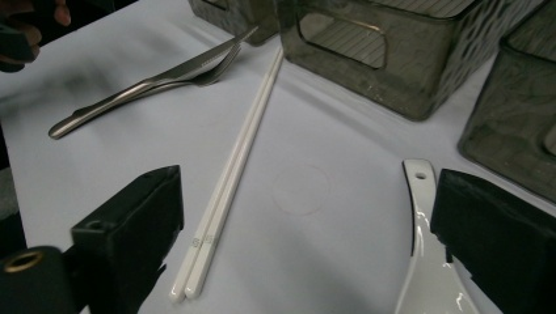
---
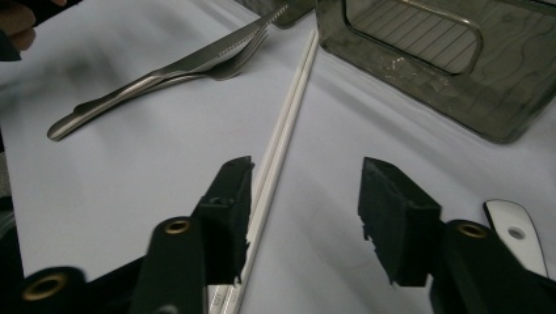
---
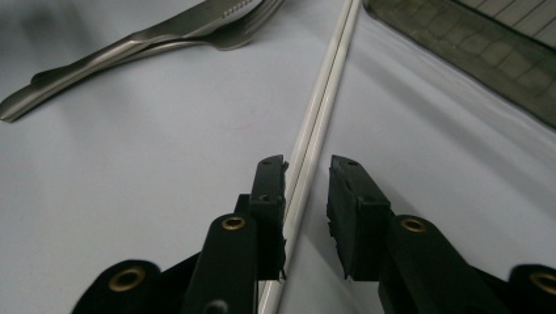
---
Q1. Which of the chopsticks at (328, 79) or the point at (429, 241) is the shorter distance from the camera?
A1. the point at (429, 241)

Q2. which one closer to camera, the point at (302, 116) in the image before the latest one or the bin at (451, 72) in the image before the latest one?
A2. the bin at (451, 72) in the image before the latest one

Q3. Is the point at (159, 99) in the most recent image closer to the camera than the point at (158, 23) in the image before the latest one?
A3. yes

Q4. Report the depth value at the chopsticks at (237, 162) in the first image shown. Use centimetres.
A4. approx. 21.1 centimetres

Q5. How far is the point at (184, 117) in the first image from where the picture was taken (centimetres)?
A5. approx. 26.2 centimetres

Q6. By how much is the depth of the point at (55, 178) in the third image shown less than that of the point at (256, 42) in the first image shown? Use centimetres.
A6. 14.0 centimetres

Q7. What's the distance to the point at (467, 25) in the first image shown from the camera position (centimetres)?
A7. approx. 15.6 centimetres

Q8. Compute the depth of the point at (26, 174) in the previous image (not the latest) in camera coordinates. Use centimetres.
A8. approx. 23.4 centimetres

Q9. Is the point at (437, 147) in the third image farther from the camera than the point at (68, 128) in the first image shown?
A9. no

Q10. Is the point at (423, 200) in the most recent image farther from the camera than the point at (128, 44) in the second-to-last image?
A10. no

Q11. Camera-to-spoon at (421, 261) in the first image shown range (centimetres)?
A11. approx. 14.8 centimetres

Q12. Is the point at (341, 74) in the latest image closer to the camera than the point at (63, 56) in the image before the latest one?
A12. yes

